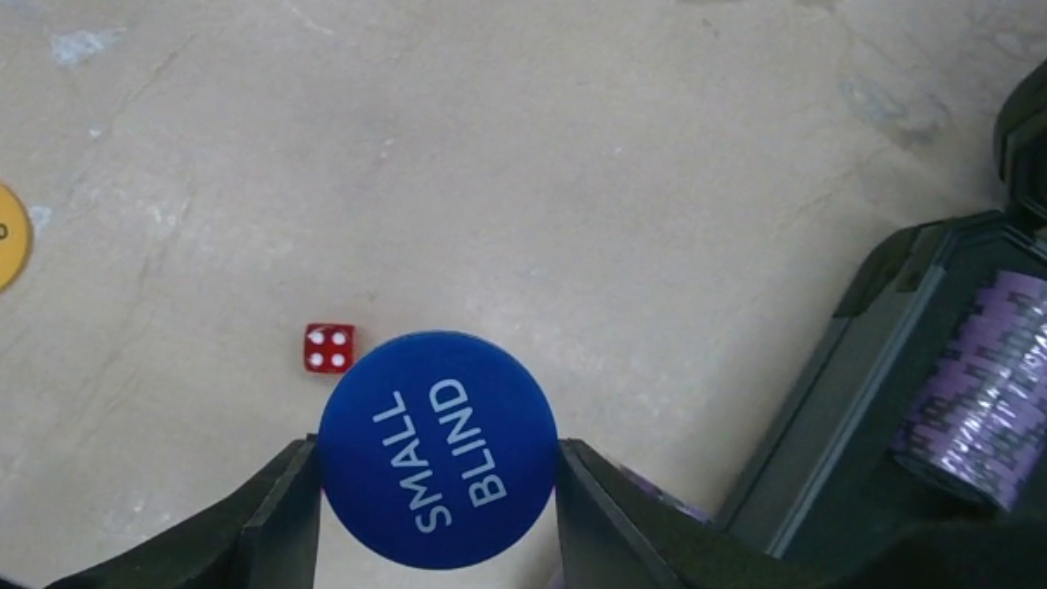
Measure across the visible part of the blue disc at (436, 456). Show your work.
True size: about 4.7 cm
Edges: (436, 331), (436, 569)
Apparent size = 569 - 331 = 238 px
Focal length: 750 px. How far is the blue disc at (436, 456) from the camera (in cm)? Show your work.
Depth = focal length * true size / apparent size = 750 * 4.7 / 238 = 14.8 cm
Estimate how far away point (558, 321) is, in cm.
28.8
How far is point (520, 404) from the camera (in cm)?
14.6
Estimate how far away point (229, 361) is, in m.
0.281
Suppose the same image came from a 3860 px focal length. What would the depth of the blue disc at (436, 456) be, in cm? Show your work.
Depth = focal length * true size / apparent size = 3860 * 4.7 / 238 = 76.2 cm
